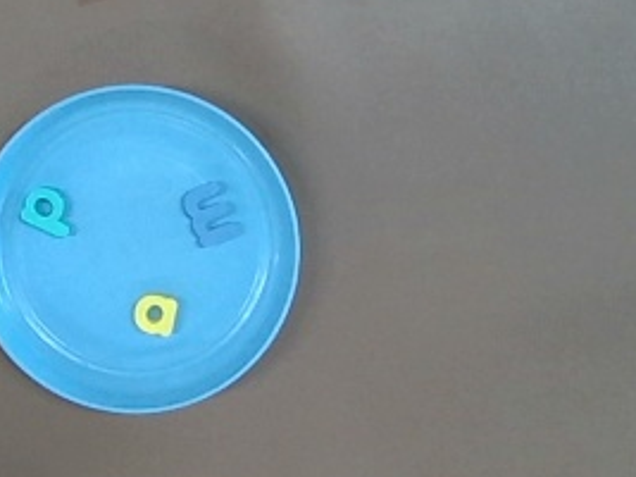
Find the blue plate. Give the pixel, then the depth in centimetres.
column 120, row 163, 55.3 cm
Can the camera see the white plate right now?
Nope.
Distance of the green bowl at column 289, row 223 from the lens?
Not visible.
